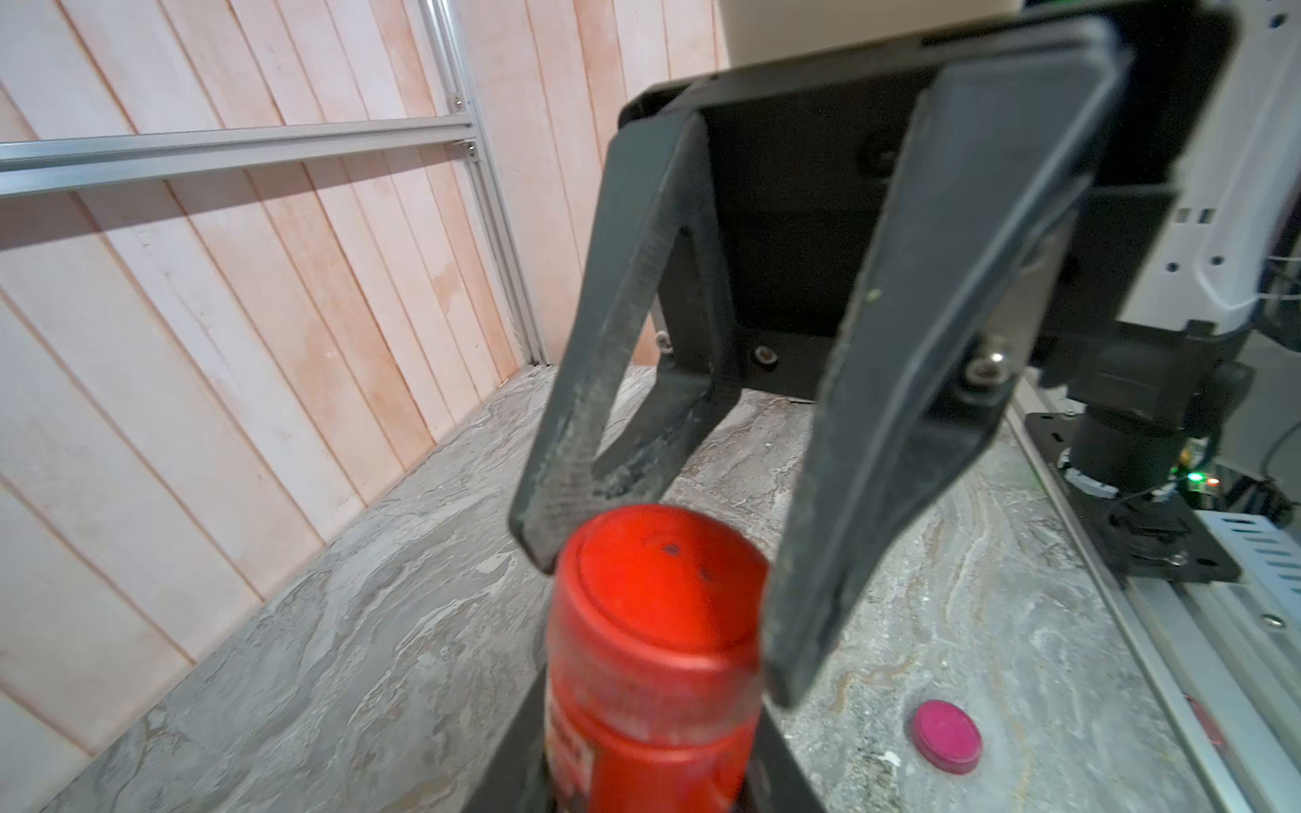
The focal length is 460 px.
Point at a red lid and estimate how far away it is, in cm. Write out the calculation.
Position in the image: (946, 735)
Edges: (931, 761), (964, 712)
Span in the image = sqrt((964 - 931)^2 + (761 - 712)^2) = 59 px
Physical span: about 3.5 cm
Distance = focal length * physical span / span in the image = 460 * 3.5 / 59 = 27.3 cm
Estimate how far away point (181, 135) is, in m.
0.38
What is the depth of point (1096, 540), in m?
0.34
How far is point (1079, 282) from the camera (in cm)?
6.8
